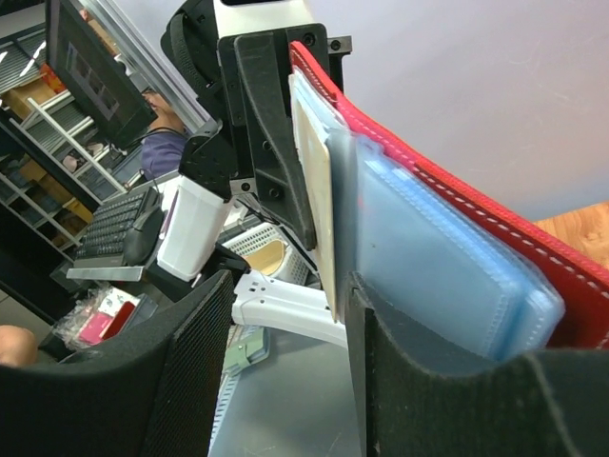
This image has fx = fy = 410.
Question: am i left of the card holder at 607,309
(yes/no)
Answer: Yes

